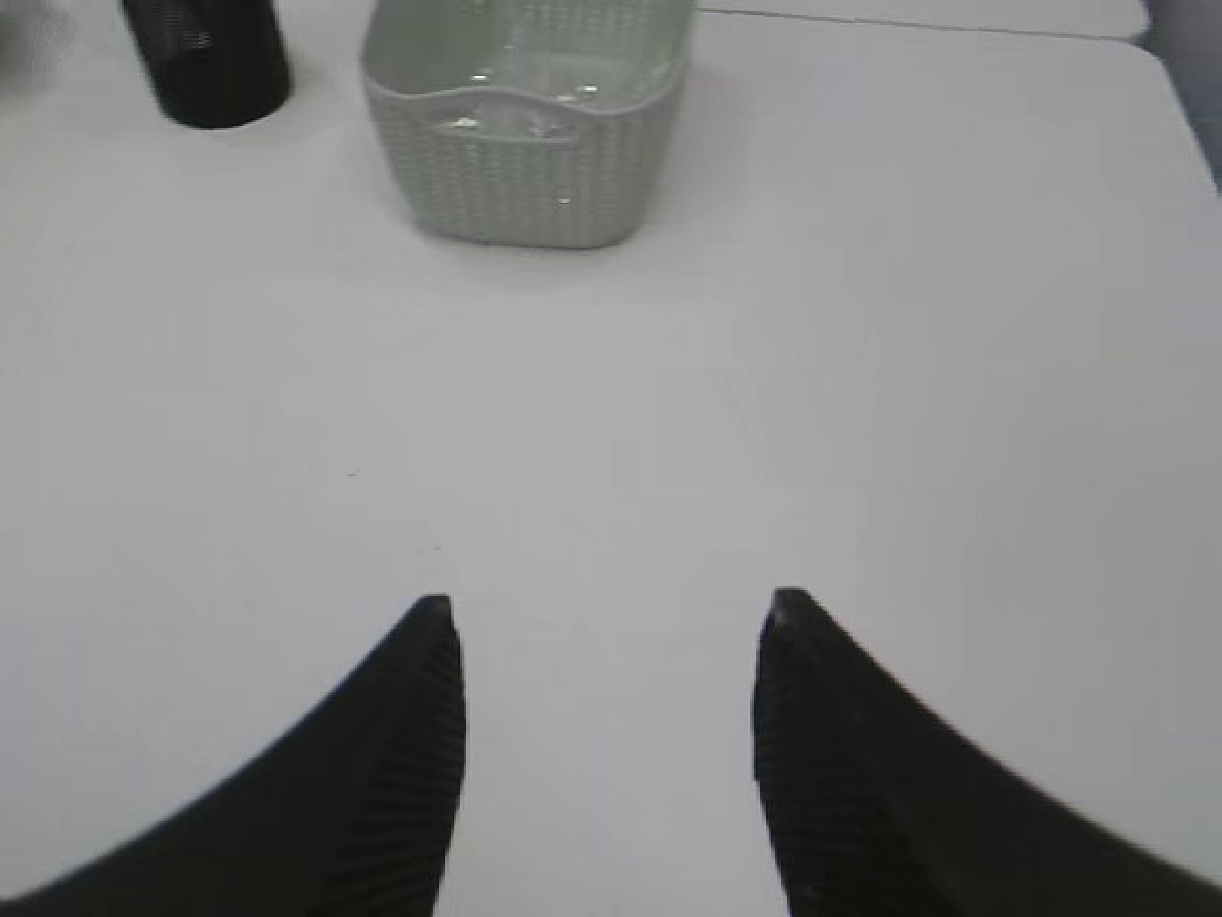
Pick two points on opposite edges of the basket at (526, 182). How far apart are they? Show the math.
True size ≈ 13.9 cm
Opposite edges: (375, 125), (674, 125)
Size in pixels = 674 - 375 = 299 px
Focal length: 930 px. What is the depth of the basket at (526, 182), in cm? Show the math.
Depth = focal length × true size / size in pixels = 930 × 13.9 / 299 = 43.2 cm
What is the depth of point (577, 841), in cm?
31.3
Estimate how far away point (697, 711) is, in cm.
34.0
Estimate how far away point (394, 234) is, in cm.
49.3
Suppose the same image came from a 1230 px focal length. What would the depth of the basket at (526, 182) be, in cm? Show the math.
Depth = focal length × true size / size in pixels = 1230 × 13.9 / 299 = 57.2 cm
